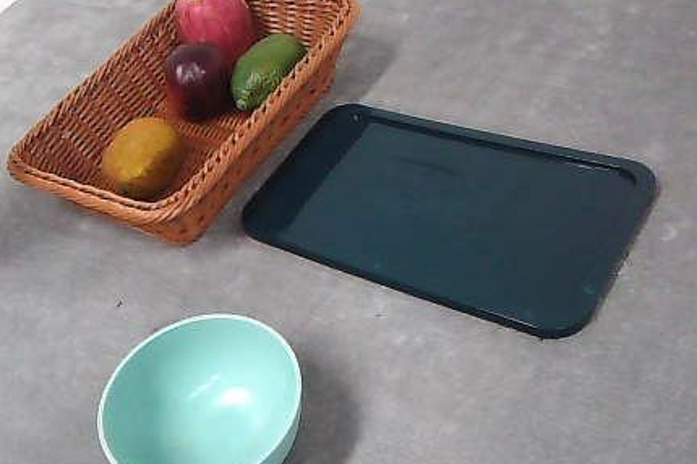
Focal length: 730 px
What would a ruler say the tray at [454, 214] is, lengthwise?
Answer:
270 mm
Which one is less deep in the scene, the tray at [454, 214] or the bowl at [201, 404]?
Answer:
the bowl
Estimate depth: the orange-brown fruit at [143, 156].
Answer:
567 mm
